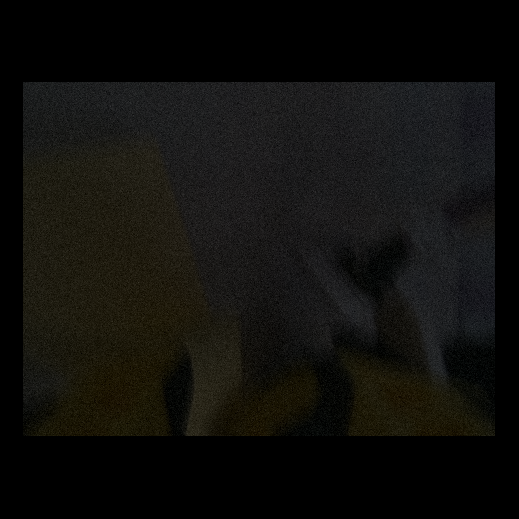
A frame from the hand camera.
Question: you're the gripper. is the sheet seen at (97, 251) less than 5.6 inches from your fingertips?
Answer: yes

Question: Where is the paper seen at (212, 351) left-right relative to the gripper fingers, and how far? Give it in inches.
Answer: 0.8 inches to the left

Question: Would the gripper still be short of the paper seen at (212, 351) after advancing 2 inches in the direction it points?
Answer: no

